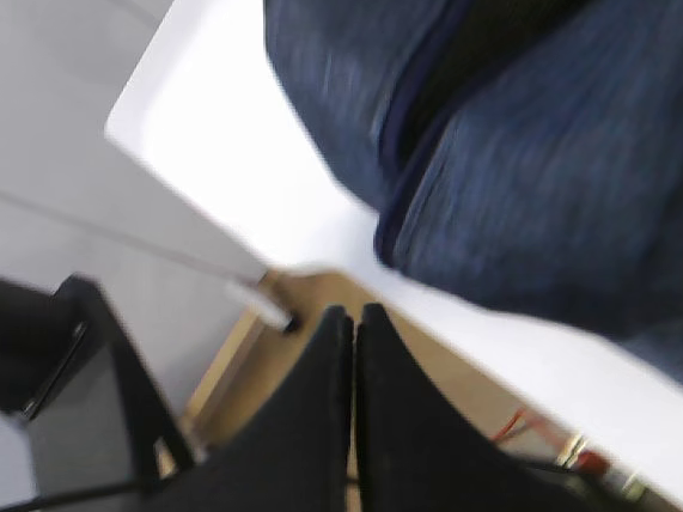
Measured point to point, the lunch bag near (x=546, y=136) and the dark stand near (x=80, y=376) are 448 mm apart.
The dark stand near (x=80, y=376) appears at a camera distance of 464 mm.
The camera sees the lunch bag near (x=546, y=136) at a depth of 100 mm.
In camera coordinates, the spot at (x=469, y=29) has a depth of 124 mm.
Seen from the camera, the spot at (x=359, y=48) lies at a depth of 132 mm.
The spot at (x=298, y=202) lies at roughly 430 mm from the camera.
The distance of the spot at (x=236, y=372) from the spot at (x=359, y=48) is about 1407 mm.
Between the spot at (x=302, y=200) and the spot at (x=236, y=372), the one that comes first in depth is the spot at (x=302, y=200).
